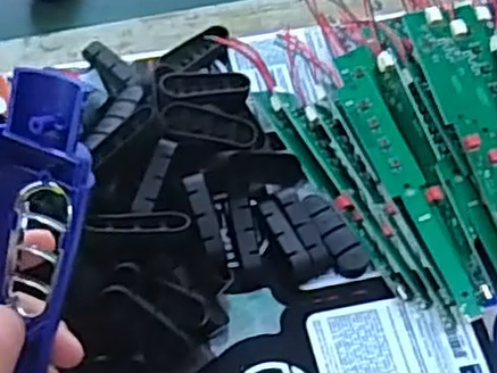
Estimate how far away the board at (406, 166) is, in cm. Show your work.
Endpoints: (345, 53), (463, 314)
Actual size ≈ 14.9 cm
Apparent size = √((463 - 345)² + (314 - 53)²) = 286 px
Focal length ≈ 760 px
Depth = focal length × actual size / apparent size = 760 × 14.9 / 286 = 39.6 cm
